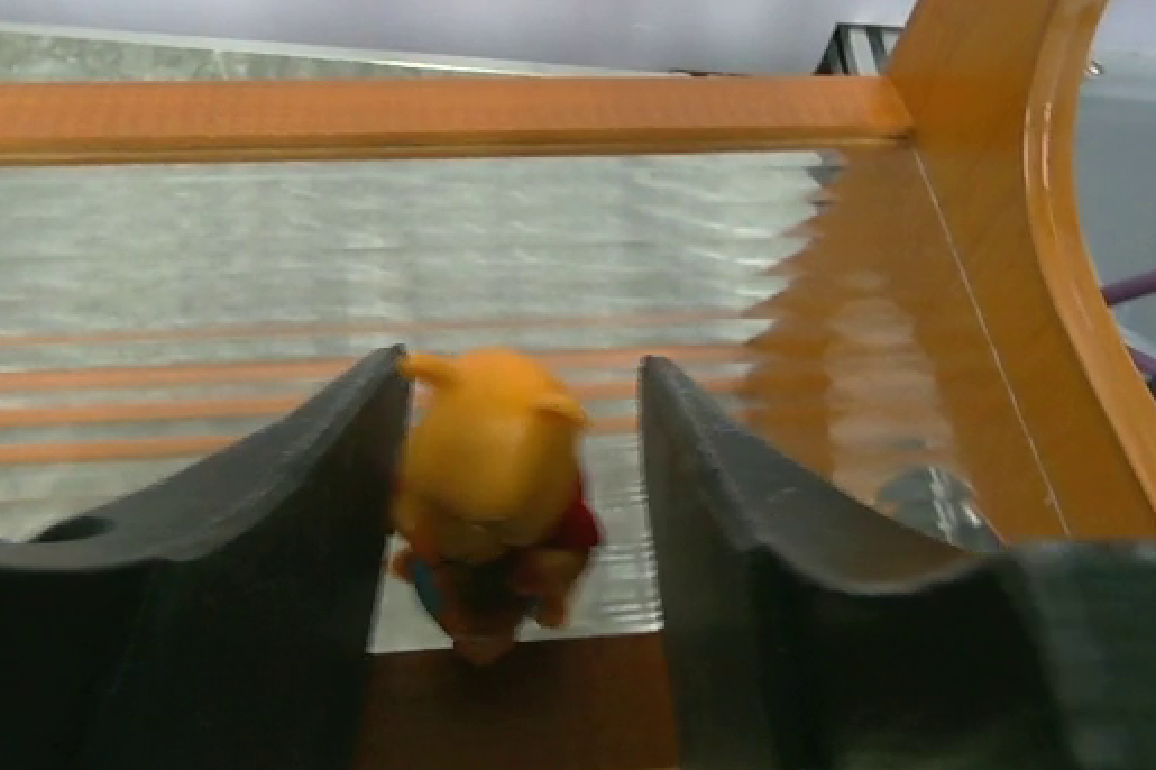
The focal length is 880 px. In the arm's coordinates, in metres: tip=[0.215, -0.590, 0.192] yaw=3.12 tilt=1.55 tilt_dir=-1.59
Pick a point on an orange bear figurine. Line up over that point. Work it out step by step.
Orange bear figurine: at (497, 524)
Spot straight below the gripper: (502, 643)
Offset right in the image ~ -0.002 m
Offset up in the image ~ -0.034 m, after correcting for the viewing angle (in raw pixels, the point is above the landing spot)
Image right, in the arm's axes = (cos(yaw), sin(yaw)) = (cos(3.12), sin(3.12)) = (-1.000, 0.022)
Image up, in the arm's axes = (-sin(yaw), cos(yaw)) = (-0.022, -1.000)
Move = offset right * image right + offset up * image up = -0.002 * (-1.000, 0.022) + (-0.034) * (-0.022, -1.000) = (0.003, 0.034) m
New position = tip + move = (0.215, -0.590) + (0.003, 0.034) = (0.218, -0.556) m
Distance to move = sqrt(0.003**2 + 0.034**2) = 0.034 m
Lined up to begin with (within 0.02 m)? 0.034 >= 0.02, so no
